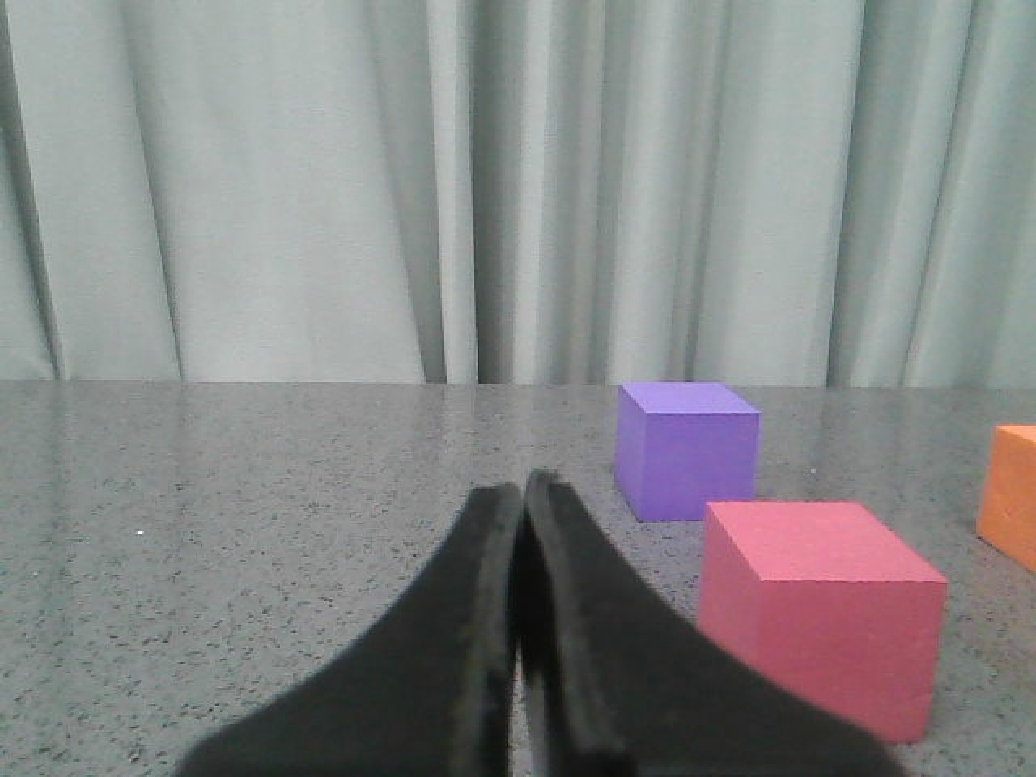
**If the orange cube at 1009,505 and the pink-red cube at 818,598 got mixed up and traded places, where would the pink-red cube at 818,598 sit relative to the orange cube at 1009,505 afterward, left or right?**
Right.

**In a mirror-image copy of this photo, is the orange cube at 1009,505 to the left or right of the pink-red cube at 818,598?**
Left.

**If the only one of the orange cube at 1009,505 and the pink-red cube at 818,598 left unmoved is the one nearest the lens, is the orange cube at 1009,505 left unmoved?**
No.

**With only the camera's flash lighting them and equally reflective surfaces, which should I tell someone will look dimmer, the pink-red cube at 818,598 or the orange cube at 1009,505?**
The orange cube.

**Suppose the purple cube at 685,436 moved straight down the image without any sideways drift. Would it end up in the right half of the frame?**
Yes.

